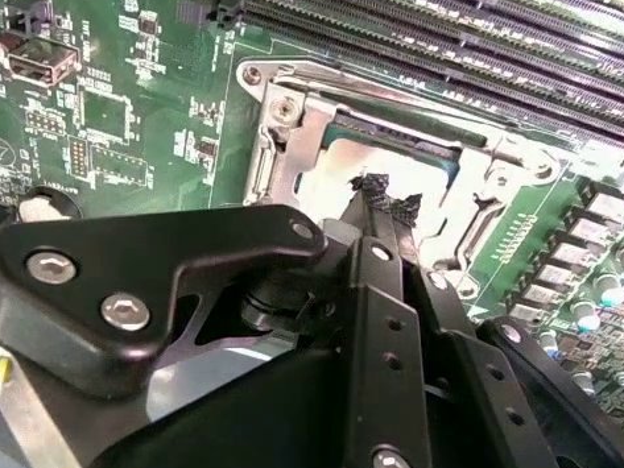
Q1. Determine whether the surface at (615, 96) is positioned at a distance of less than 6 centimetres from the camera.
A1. no

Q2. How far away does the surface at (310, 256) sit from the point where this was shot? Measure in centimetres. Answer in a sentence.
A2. The distance from the camera to the surface at (310, 256) is 10.7 centimetres.

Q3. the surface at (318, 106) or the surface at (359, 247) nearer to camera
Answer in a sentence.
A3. In this photo, of the surface at (318, 106) and the surface at (359, 247), the one closer to the camera is the surface at (359, 247).

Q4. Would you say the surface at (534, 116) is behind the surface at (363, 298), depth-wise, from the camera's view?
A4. yes

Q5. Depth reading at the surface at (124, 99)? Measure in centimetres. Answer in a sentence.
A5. In camera coordinates, the surface at (124, 99) has a depth of 17.1 centimetres.

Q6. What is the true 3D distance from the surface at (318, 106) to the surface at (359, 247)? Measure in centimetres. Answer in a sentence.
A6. The estimated distance from the surface at (359, 247) to the surface at (318, 106) is 5.5 centimetres.

